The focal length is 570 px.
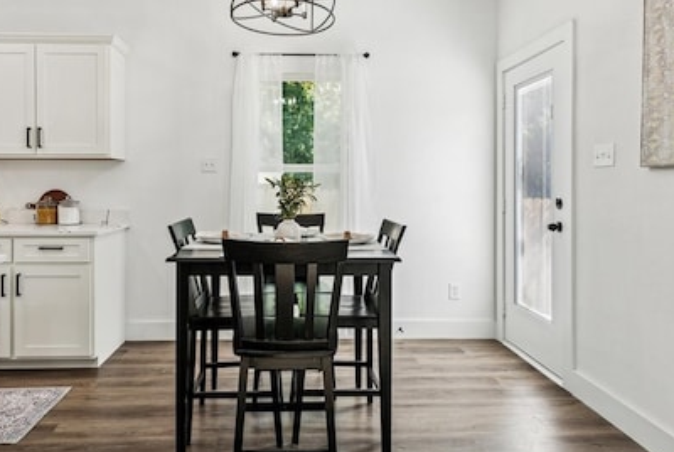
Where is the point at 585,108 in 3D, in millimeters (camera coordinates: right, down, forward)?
(1377, -659, 3229)

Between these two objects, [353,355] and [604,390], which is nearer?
[604,390]

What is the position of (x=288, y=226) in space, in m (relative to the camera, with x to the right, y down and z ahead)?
(-0.23, 0.00, 2.67)

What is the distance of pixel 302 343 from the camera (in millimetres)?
2249

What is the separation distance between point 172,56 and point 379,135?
5.69 ft

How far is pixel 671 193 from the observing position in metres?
2.57

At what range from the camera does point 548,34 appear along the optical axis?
3.59 metres

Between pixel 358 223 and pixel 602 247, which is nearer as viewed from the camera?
pixel 602 247

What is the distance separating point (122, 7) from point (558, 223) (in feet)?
11.5

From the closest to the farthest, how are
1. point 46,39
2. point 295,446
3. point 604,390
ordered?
point 295,446 → point 604,390 → point 46,39

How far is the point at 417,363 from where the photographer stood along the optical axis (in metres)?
3.97

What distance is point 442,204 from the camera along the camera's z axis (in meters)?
4.57

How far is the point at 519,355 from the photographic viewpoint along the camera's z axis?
421 centimetres

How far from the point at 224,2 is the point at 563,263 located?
10.0 feet

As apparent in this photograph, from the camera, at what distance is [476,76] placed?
453 centimetres

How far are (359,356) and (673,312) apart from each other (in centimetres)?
155

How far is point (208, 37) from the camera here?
4.29m

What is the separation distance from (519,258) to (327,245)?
2572 mm

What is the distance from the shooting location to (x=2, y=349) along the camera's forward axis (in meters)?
3.67

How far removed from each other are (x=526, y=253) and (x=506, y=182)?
0.58 m

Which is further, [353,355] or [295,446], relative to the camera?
[353,355]

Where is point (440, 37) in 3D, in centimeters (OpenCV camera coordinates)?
(82, -149, 448)

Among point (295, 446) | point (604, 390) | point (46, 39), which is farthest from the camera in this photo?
point (46, 39)
